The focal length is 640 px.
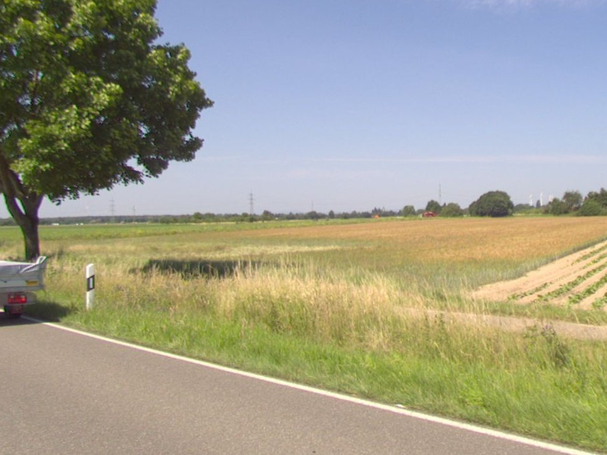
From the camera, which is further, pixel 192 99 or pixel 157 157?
pixel 157 157

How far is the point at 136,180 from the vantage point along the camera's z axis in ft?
68.1

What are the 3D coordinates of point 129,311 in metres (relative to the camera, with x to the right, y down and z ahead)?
(-2.83, 1.35, 11.11)

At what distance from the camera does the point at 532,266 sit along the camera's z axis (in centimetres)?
2731

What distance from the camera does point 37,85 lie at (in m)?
23.4

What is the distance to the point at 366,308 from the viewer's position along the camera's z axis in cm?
927

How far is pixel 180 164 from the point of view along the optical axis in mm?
24626

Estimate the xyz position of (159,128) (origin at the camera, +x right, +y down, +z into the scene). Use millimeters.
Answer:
(-4789, -3272, 22434)

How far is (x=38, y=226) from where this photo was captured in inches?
958

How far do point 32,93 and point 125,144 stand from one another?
5.78 meters

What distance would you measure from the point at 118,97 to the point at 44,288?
435 inches

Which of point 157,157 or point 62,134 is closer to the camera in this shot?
point 62,134

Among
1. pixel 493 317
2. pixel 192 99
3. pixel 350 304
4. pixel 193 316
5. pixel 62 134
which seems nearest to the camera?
pixel 350 304

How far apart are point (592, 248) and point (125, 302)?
38.8m

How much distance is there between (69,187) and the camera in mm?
23458

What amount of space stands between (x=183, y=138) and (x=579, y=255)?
26122 millimetres

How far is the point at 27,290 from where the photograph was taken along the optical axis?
32.8ft

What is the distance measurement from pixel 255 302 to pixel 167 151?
12678 mm

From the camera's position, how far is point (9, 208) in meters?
23.4

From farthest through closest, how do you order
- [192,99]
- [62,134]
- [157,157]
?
1. [157,157]
2. [192,99]
3. [62,134]

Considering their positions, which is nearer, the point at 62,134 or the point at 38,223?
the point at 62,134

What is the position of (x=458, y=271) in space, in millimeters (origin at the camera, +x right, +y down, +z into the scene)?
(6136, 1719, 24551)

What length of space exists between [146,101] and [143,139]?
130cm
